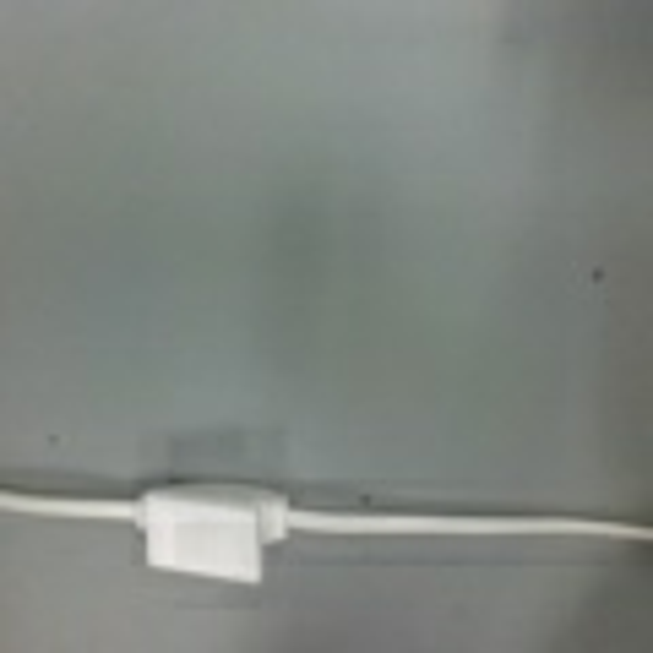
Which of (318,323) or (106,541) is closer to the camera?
(318,323)

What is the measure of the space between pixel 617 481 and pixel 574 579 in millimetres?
47

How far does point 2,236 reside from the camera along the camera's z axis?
0.966 ft

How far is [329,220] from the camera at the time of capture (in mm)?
292

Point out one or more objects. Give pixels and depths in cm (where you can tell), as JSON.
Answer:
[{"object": "small white inline box", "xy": [204, 536], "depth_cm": 30.5}, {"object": "white cable", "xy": [448, 525]}]

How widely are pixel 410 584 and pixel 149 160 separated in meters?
0.20

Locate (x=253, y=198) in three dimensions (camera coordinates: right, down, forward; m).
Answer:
(-0.035, -0.054, 0.290)

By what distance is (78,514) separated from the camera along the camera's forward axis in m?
0.32

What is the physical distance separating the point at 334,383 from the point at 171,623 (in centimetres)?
12.8

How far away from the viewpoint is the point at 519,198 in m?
0.29

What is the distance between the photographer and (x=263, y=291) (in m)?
0.30

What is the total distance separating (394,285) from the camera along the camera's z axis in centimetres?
30.0

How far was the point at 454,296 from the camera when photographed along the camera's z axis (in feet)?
0.99

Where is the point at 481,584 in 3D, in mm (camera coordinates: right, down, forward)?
(53, 96, 340)

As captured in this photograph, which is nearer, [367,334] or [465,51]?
[465,51]

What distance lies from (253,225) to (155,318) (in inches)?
2.00

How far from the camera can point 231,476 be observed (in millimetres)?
324
